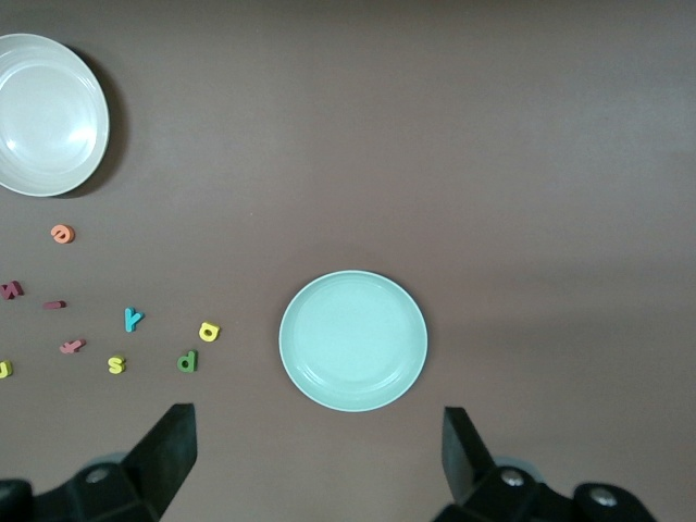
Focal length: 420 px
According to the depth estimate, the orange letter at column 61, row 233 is 0.580 meters from the camera.
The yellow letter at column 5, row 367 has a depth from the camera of 0.620 meters.
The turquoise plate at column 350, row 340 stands 0.019 meters high.
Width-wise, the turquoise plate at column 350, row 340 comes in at 0.198 meters.
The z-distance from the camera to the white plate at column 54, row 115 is 0.556 meters.
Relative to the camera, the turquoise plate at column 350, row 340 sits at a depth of 0.585 meters.
